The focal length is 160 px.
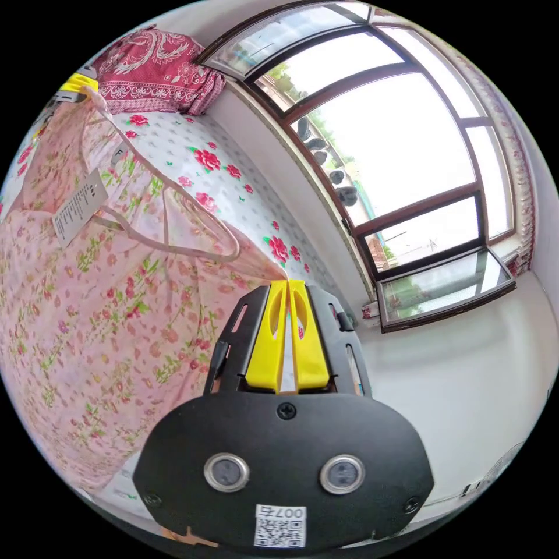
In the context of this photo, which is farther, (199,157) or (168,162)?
(199,157)

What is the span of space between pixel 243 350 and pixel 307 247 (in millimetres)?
1372

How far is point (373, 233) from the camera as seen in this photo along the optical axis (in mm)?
1332

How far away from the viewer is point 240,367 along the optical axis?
63 millimetres

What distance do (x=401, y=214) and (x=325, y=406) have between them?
1.573 meters

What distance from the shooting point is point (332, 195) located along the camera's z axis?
1.253 meters

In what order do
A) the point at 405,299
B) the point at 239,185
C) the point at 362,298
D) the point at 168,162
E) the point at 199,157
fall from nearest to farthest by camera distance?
the point at 168,162 → the point at 199,157 → the point at 239,185 → the point at 405,299 → the point at 362,298

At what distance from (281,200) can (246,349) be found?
138.5cm

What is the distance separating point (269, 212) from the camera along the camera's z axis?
1111 millimetres

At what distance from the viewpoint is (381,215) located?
1.225 m

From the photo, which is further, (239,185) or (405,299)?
(405,299)

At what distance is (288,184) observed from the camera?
3.695 feet

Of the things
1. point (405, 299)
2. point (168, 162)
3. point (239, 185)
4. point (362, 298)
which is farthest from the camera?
point (362, 298)

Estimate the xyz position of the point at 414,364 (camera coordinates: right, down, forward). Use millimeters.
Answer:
(1164, 690, 1039)

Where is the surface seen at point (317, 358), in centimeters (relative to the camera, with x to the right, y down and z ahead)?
(1.6, 3.1, 6.5)

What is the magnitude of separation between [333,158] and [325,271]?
3.384ft

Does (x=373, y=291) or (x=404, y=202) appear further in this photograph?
(x=373, y=291)

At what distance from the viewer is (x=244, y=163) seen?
3.426 feet

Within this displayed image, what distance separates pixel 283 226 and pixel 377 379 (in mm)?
1574

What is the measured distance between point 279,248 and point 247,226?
0.272m

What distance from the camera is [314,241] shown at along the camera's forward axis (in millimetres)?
1385

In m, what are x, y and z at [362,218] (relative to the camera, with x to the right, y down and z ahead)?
(0.753, -0.620, 1.327)

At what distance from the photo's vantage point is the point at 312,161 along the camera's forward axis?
112.1 centimetres
